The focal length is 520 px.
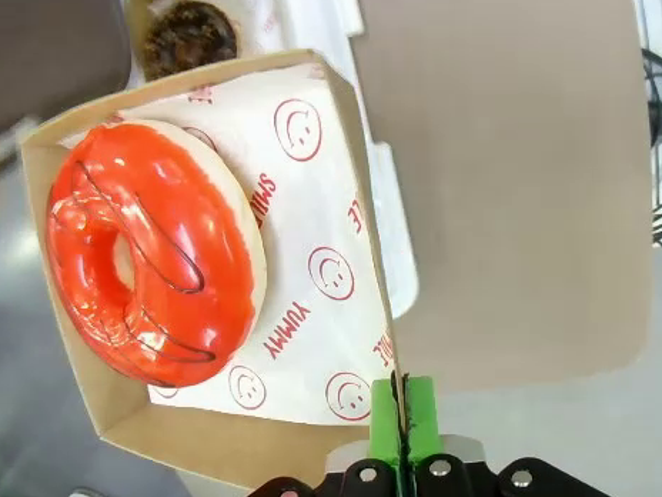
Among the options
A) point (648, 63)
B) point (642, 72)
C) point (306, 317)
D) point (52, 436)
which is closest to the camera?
point (306, 317)

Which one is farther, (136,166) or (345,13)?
(345,13)

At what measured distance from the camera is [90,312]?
15.3 centimetres

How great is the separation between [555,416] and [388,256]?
1.303 meters

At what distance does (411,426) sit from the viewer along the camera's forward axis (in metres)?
0.122

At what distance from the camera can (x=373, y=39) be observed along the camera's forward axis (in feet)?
1.411

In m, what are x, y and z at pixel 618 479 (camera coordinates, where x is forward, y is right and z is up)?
(1.574, 1.060, -0.854)

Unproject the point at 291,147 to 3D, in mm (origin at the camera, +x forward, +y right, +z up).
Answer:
(147, -11, 29)

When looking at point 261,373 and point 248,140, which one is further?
point 261,373

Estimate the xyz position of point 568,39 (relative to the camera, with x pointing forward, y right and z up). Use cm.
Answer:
(39.3, 20.5, 18.4)

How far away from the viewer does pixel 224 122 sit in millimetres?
152

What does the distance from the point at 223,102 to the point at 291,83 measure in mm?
24

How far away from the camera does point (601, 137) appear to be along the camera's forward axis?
1.393 ft

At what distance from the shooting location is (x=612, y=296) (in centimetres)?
48.9

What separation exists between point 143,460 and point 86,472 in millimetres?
527

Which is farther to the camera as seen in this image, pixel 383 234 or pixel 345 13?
pixel 383 234

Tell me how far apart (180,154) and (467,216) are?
1.282ft

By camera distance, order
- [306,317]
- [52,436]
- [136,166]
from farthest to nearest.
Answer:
1. [52,436]
2. [306,317]
3. [136,166]

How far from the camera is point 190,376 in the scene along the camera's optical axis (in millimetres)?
151

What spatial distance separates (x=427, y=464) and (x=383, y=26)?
0.402m

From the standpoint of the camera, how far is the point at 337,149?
0.141 meters

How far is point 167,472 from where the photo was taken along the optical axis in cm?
222.8

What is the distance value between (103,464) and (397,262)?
98.72 inches
